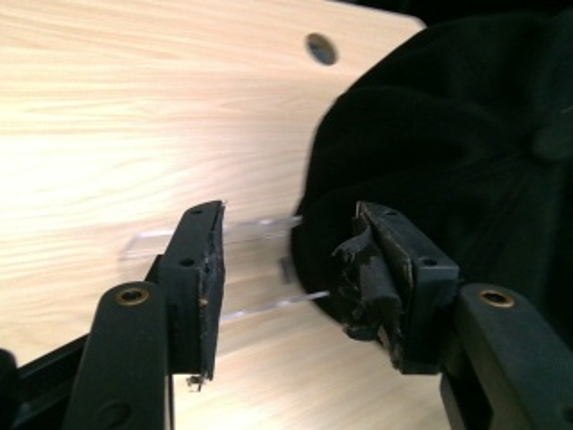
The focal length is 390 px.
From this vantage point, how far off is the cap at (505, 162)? ~0.185 m
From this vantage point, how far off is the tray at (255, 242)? ~0.368 m
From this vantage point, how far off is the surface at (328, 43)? ~0.522 m
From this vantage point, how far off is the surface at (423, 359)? ~0.081 m
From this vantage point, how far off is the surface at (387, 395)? ~0.398 m
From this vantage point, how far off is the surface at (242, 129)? ~0.403 m
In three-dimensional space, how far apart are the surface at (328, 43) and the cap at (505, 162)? ~0.397 m
